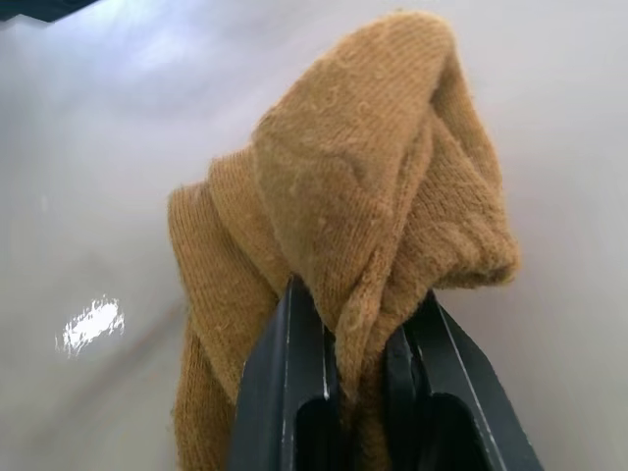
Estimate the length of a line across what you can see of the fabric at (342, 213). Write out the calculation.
Physical span ≈ 6.8 cm
Opposite edges: (337, 45), (349, 428)
Apparent span = √((349 - 337)² + (428 - 45)²) = 383 px
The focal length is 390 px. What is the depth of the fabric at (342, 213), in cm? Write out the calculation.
Distance = focal length · physical span / apparent span = 390 · 6.8 / 383 = 6.9 cm
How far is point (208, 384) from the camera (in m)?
0.089
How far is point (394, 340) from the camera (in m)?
0.063
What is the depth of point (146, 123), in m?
0.168
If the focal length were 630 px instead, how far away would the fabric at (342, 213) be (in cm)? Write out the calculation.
Distance = focal length · physical span / apparent span = 630 · 6.8 / 383 = 11.2 cm
